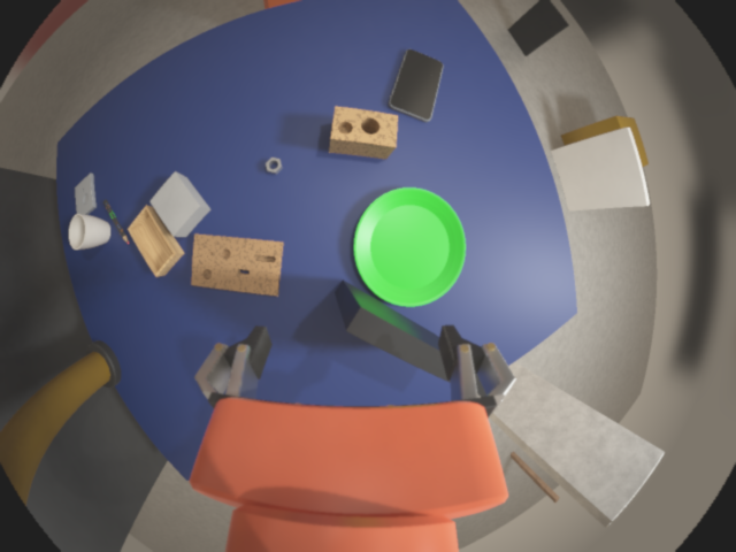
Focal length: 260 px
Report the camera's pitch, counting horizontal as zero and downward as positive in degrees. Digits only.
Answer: 78
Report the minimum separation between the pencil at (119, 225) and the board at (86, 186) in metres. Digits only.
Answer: 0.03
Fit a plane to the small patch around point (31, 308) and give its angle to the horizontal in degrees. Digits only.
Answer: 90
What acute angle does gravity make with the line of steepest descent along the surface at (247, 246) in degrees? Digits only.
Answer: 90
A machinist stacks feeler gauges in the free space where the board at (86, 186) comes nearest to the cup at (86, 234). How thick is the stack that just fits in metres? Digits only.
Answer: 0.03
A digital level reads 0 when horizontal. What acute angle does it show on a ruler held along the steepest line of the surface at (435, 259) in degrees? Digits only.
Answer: 0
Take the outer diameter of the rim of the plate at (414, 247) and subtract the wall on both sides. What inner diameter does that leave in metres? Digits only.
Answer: 0.16
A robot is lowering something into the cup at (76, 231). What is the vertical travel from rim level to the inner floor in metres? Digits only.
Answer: 0.06
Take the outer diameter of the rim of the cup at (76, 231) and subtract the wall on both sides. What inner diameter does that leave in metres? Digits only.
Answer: 0.05
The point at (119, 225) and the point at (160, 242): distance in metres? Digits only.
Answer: 0.10
